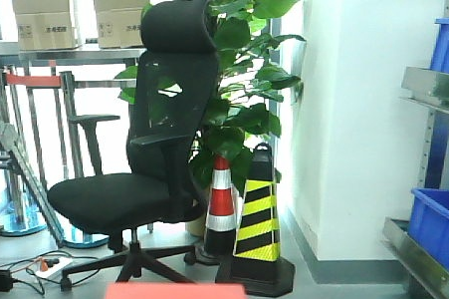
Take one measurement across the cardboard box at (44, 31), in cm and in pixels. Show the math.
Real span ≈ 26.0 cm
Edges: (18, 33), (74, 29)
Span in the image = √((74 − 18)² + (33 − 29)²) = 56 px
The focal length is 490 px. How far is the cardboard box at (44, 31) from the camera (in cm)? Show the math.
Depth = focal length × real span ÷ span in the image = 490 × 26.0 ÷ 56 = 227.5 cm
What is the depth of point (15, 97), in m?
2.715
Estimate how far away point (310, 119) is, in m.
2.108
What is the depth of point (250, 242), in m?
1.987
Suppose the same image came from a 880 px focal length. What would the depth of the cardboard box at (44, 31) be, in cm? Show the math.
Depth = focal length × real span ÷ span in the image = 880 × 26.0 ÷ 56 = 408.6 cm
